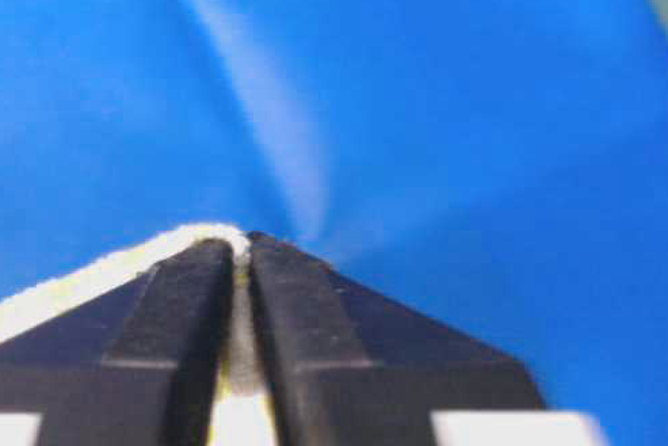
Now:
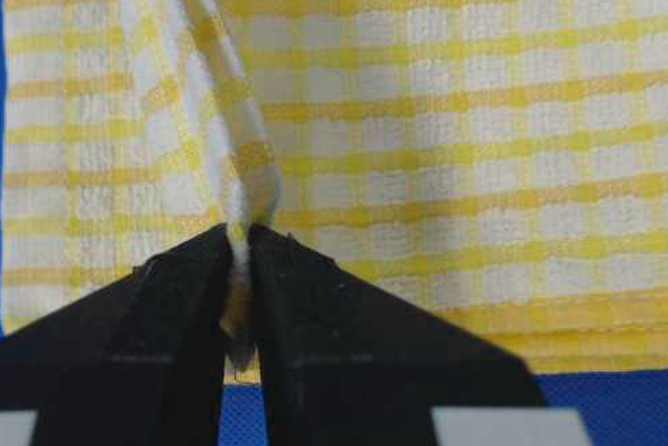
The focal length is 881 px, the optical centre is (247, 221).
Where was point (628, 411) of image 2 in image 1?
out of view
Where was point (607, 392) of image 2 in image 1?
out of view
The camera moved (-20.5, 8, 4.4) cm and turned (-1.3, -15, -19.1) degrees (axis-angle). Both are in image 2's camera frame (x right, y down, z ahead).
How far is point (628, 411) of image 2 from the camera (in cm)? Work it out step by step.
Match in image 1: out of view, so can't triangulate
Depth by eye ≈ 19.7 cm
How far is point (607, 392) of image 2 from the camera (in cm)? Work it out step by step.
Match in image 1: out of view, so can't triangulate
Depth by eye ≈ 19.8 cm
